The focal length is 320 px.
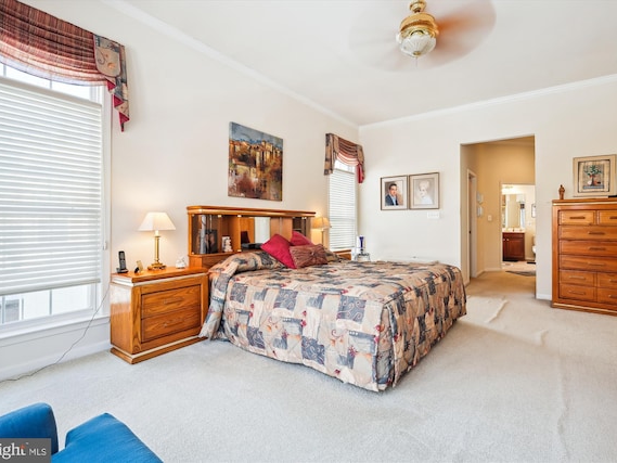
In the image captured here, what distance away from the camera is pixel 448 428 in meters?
1.69

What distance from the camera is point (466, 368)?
239 centimetres

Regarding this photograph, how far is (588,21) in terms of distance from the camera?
2895 millimetres

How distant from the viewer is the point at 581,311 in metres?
3.85

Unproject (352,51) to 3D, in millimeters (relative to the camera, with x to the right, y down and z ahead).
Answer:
(506, -2015, 3554)

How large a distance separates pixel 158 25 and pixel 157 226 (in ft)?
6.52

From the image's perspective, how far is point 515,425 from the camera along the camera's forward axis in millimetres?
1692

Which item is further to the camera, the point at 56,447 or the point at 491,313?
the point at 491,313

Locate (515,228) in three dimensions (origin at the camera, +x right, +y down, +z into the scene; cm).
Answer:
(665, -10, 992)

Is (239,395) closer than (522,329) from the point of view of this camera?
Yes

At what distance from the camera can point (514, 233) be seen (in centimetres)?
918

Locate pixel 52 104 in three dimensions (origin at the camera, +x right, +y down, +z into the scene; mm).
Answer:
(-2014, -1003, 2624)

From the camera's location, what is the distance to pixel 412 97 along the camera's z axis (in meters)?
4.76

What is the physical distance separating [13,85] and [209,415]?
8.88 ft

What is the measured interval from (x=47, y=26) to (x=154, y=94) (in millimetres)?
875

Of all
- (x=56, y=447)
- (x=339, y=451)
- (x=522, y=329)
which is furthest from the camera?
(x=522, y=329)

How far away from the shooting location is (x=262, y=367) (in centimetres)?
250

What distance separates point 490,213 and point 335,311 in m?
6.62

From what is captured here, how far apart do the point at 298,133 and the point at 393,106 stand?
5.42 ft

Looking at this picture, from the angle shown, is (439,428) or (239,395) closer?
(439,428)

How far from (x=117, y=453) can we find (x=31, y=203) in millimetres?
2339

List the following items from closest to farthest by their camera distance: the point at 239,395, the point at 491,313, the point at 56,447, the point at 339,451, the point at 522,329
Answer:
the point at 56,447, the point at 339,451, the point at 239,395, the point at 522,329, the point at 491,313

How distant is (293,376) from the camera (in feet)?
7.61
